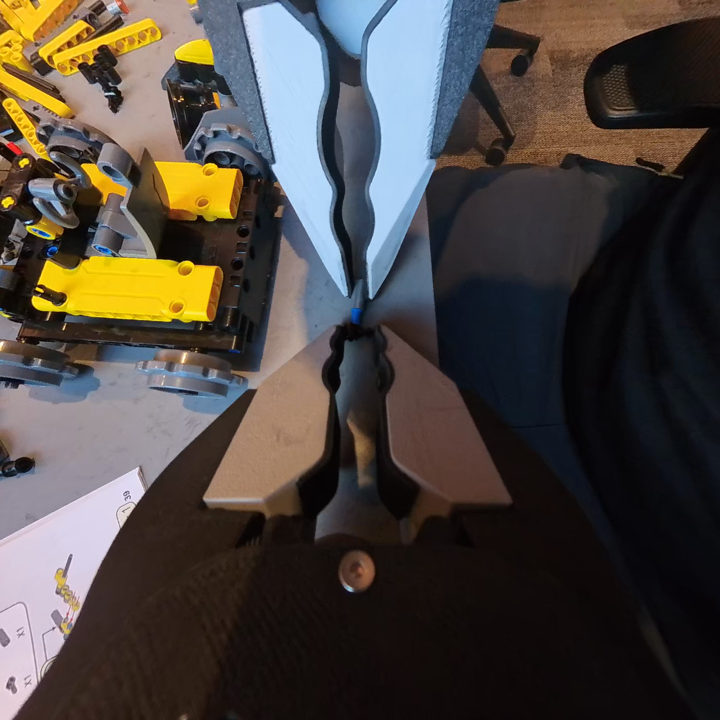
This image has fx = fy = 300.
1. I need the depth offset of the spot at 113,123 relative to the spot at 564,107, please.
-83.2 cm.
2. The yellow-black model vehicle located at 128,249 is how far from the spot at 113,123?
14.3 cm.
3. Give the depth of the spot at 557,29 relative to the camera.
111.4 cm.
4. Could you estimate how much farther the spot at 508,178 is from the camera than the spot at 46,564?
14.9 cm.
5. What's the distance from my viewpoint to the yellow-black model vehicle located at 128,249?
12.3 cm.
